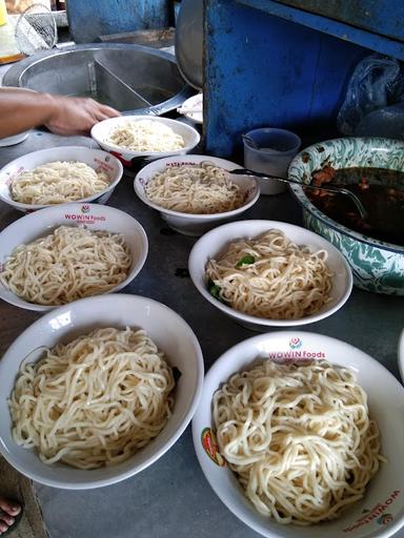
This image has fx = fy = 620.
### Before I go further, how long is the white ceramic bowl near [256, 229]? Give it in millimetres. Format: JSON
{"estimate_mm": 175}

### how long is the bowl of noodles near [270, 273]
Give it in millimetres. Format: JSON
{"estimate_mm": 172}

